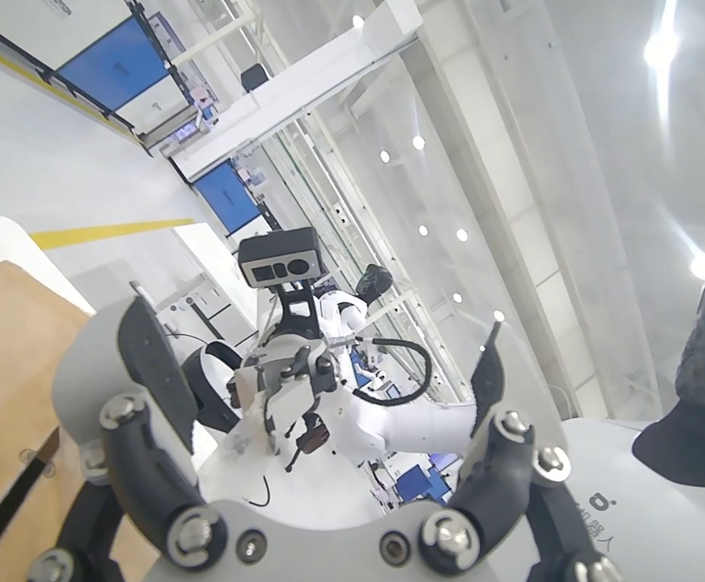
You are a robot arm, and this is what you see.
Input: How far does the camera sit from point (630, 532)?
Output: 32.8 cm
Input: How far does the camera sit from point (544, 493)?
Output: 7.5 cm
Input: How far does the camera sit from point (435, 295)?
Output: 699.5 cm
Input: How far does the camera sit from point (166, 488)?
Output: 6.2 cm
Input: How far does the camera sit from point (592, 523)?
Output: 34.9 cm
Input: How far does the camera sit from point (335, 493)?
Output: 341.0 cm
